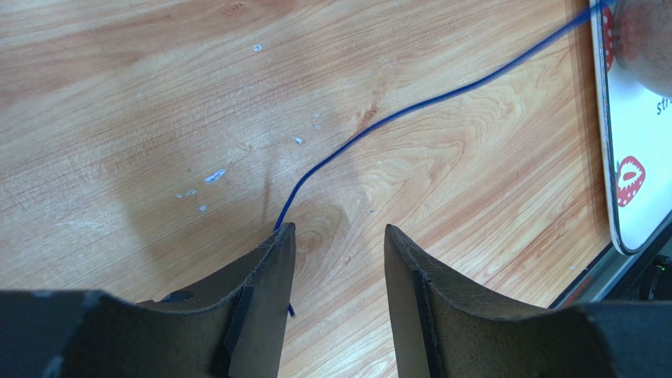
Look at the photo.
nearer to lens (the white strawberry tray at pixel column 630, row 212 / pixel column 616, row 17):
pixel column 616, row 17
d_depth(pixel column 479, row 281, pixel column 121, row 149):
10.9 centimetres
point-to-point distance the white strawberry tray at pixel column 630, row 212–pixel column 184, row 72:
39.0 centimetres
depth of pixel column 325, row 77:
15.2 centimetres
